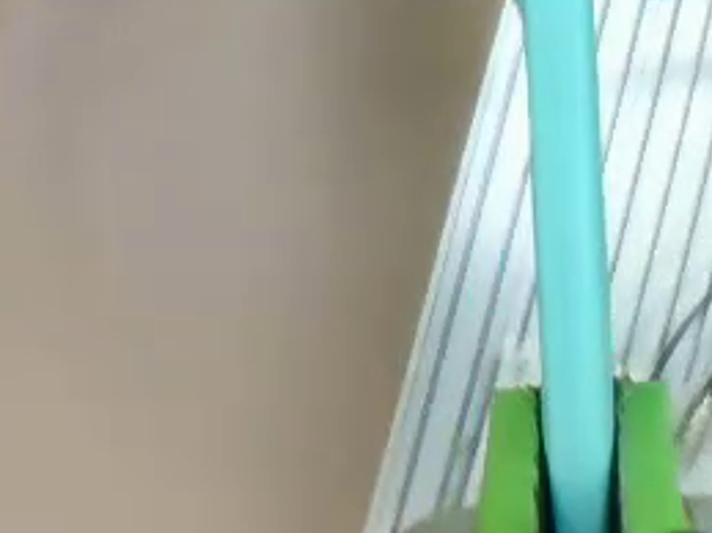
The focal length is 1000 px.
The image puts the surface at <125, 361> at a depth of 0.62m.
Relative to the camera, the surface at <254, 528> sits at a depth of 0.63m.
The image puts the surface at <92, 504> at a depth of 0.62m.
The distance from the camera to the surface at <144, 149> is 0.60m.
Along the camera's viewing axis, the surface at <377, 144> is 0.62m out.
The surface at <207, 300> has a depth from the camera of 0.62m.
